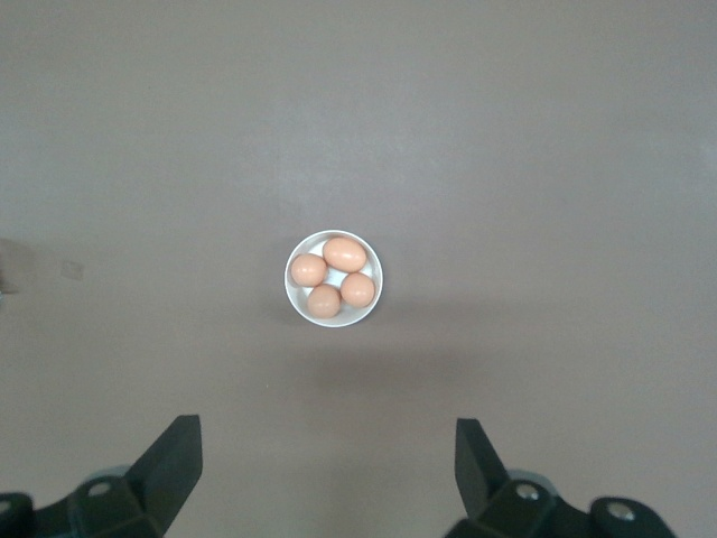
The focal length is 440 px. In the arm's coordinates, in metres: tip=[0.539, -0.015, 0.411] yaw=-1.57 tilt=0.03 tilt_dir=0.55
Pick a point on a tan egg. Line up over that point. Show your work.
Tan egg: pixel (356, 286)
Where the gripper would land: (354, 293)
Offset right in the picture ≈ 0.003 m
Offset up in the picture ≈ 0.008 m
Picture right, in the arm's axes = (cos(yaw), sin(yaw)) = (cos(-1.57), sin(-1.57)) = (0.001, -1.000)
Picture up, in the arm's axes = (-sin(yaw), cos(yaw)) = (1.000, 0.001)
Move = offset right · picture right + offset up · picture up = 0.003 · (0.001, -1.000) + 0.008 · (1.000, 0.001) = (0.008, -0.003) m
Target = tip + move = (0.539, -0.015) + (0.008, -0.003) = (0.547, -0.018) m
Length of the move = √(0.008² + (-0.003)²) = 0.009 m
Already lined up (within 0.02 m)? 0.009 < 0.02, so yes
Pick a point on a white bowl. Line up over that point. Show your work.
White bowl: pixel (312, 246)
Where the gripper would land: (354, 293)
Offset right in the picture ≈ -0.054 m
Offset up in the picture ≈ 0.057 m
Picture right, in the arm's axes = (cos(yaw), sin(yaw)) = (cos(-1.57), sin(-1.57)) = (0.001, -1.000)
Picture up, in the arm's axes = (-sin(yaw), cos(yaw)) = (1.000, 0.001)
Move = offset right · picture right + offset up · picture up = -0.054 · (0.001, -1.000) + 0.057 · (1.000, 0.001) = (0.057, 0.054) m
Target = tip + move = (0.539, -0.015) + (0.057, 0.054) = (0.596, 0.039) m
Length of the move = √(0.057² + 0.054²) = 0.079 m
Already lined up (within 0.02 m)? 0.079 ≥ 0.02, so no
